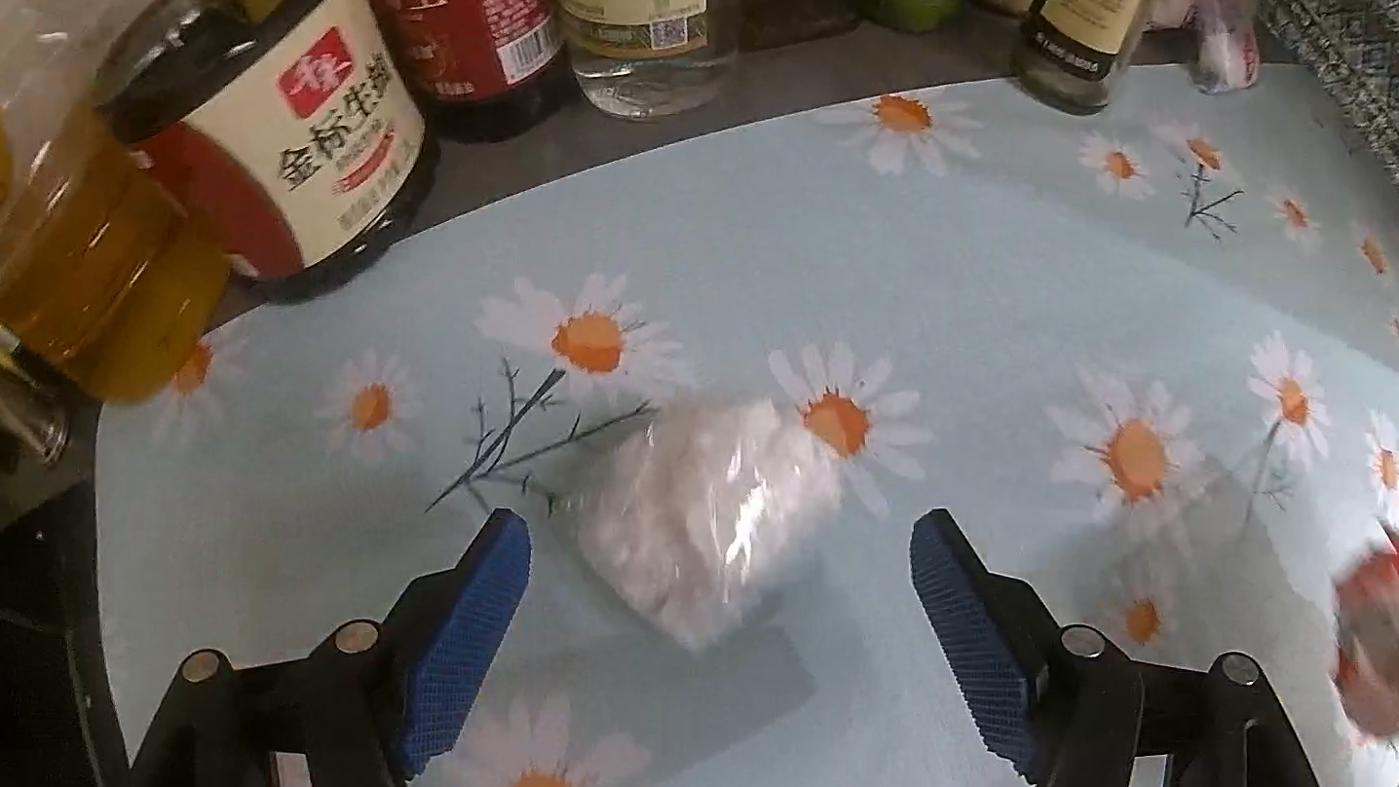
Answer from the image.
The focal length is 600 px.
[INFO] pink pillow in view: no
